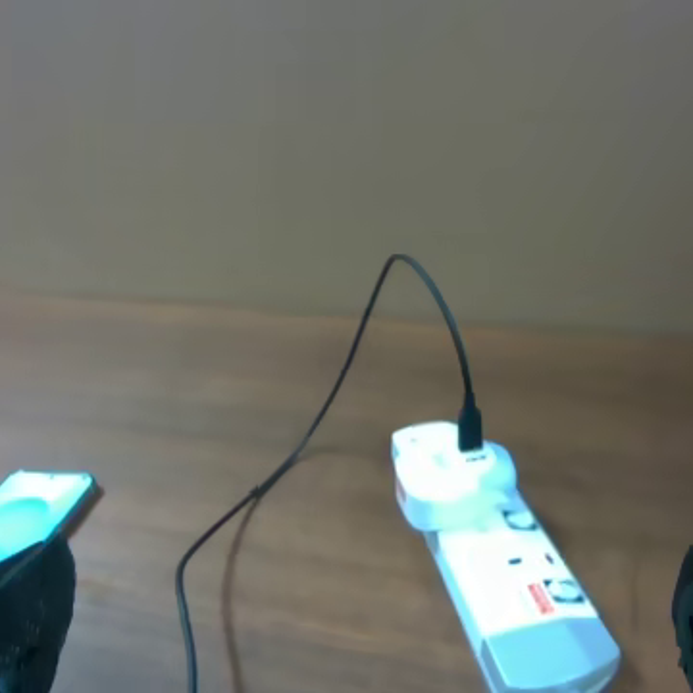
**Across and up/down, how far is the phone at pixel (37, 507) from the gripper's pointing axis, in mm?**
227 to the left, 199 down

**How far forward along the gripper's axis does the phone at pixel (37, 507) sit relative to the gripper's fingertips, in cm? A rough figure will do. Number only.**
26

